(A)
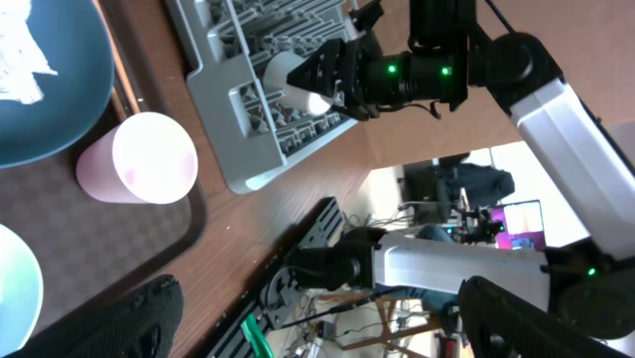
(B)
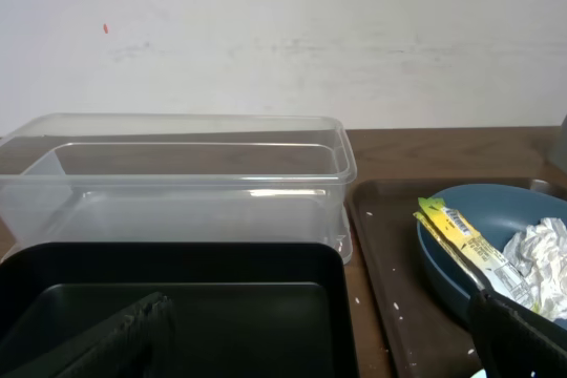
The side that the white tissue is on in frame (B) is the right.
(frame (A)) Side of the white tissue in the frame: left.
